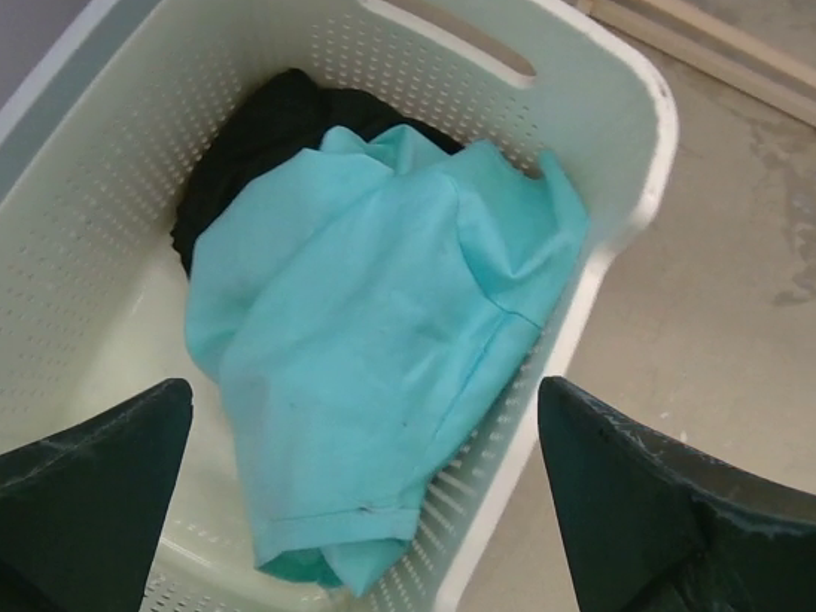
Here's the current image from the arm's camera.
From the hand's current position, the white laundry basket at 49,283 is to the left.
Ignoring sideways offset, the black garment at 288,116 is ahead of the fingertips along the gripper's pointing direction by 10.7 inches.
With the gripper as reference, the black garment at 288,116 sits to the left.
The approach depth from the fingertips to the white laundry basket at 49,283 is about 5.3 inches.
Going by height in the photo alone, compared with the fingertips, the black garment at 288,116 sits higher.
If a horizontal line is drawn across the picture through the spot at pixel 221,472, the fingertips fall above it.
